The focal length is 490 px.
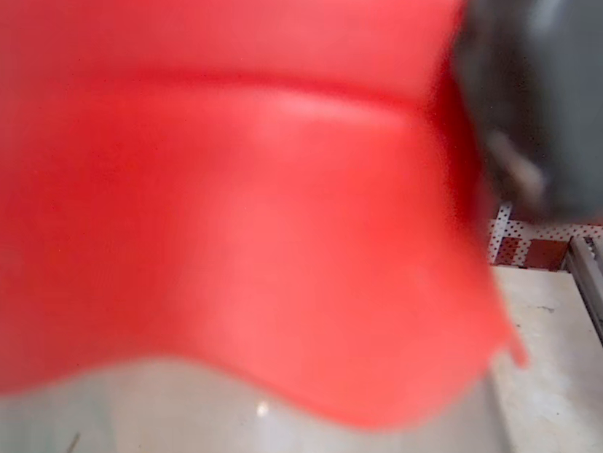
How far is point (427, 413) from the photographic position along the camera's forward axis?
6.9cm

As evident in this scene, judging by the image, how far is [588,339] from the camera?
20.99 inches

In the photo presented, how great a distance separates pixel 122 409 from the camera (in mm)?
48

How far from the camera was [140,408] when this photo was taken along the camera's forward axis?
0.049m
